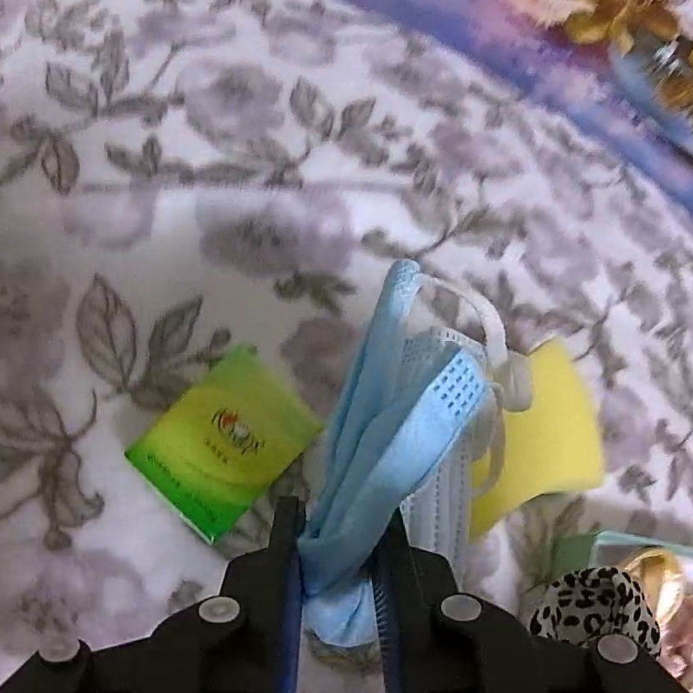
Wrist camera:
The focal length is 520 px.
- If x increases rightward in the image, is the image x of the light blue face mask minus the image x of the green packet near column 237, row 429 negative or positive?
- Positive
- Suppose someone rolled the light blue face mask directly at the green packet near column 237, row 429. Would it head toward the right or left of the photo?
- Left
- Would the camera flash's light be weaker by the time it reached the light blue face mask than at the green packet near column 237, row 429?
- No
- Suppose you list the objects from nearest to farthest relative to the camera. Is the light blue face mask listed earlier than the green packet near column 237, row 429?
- Yes
